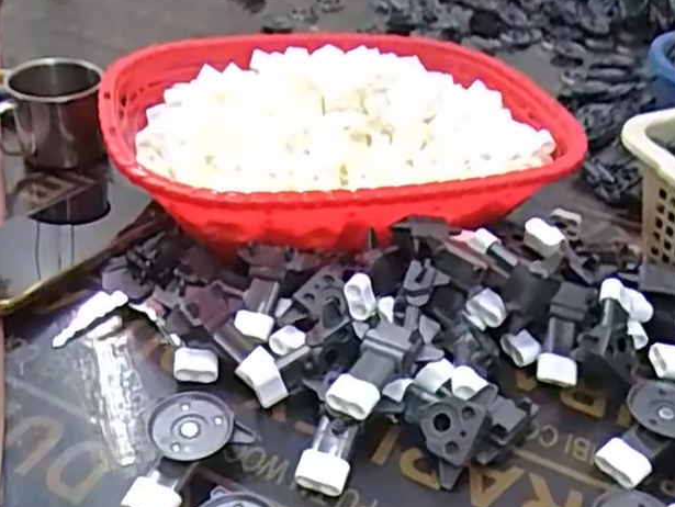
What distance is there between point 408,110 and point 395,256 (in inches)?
6.27

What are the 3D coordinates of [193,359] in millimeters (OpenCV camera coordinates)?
(-85, 63, 450)

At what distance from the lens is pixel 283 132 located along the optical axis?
56.3cm

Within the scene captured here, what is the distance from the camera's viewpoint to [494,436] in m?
0.417

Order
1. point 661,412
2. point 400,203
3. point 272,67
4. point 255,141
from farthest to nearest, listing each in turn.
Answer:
point 272,67 → point 255,141 → point 400,203 → point 661,412

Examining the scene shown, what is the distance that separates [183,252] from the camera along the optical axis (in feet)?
1.657

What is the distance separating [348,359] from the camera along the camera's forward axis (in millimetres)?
437

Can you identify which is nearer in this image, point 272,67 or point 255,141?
point 255,141

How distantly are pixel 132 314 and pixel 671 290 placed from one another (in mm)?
358

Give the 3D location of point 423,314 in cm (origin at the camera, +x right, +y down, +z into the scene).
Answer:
(5.3, 3.8, 47.4)

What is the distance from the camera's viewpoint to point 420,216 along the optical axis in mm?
512

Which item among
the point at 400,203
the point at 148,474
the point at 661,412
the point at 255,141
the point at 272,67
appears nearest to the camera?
the point at 148,474

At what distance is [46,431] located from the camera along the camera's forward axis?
41.5 centimetres

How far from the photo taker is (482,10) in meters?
1.005

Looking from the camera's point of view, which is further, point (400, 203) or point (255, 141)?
point (255, 141)

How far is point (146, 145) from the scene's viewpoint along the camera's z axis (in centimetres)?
54.5

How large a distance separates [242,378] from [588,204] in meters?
0.389

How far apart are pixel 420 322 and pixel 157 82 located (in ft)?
1.038

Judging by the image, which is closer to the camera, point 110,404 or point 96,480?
point 96,480

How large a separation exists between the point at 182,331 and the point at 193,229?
0.084 meters

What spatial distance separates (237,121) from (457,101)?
7.59 inches

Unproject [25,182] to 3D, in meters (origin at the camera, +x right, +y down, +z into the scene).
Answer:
(-0.256, -0.058, 0.621)

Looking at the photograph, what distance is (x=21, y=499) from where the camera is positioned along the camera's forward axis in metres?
0.379
